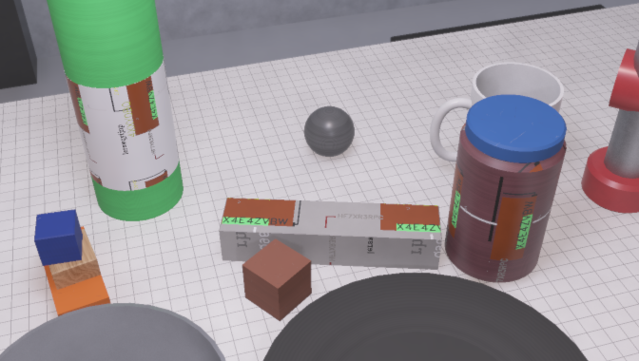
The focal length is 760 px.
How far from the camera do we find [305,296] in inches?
26.23

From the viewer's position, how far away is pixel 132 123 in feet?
2.214

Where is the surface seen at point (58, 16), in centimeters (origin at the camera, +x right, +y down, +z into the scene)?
(-21.2, -13.3, 61.3)

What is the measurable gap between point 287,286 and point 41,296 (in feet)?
0.734

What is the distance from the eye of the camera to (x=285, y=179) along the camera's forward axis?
0.795 m

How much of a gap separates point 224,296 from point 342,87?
1.166 ft

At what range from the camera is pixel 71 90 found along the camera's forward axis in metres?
0.667

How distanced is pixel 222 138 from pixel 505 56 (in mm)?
390

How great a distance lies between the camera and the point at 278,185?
78.7 cm

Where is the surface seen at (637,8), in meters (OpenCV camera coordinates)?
(0.450, -0.244, 1.084)

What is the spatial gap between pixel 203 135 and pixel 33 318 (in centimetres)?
29.0

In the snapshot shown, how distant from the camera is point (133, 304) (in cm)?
53.9

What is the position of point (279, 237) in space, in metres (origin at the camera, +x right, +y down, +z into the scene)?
(-0.036, 0.051, 0.679)

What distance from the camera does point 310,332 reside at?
0.623m

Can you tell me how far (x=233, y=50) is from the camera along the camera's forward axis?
274.4cm

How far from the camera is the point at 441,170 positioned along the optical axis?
0.805 m

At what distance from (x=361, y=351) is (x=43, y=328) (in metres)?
0.248
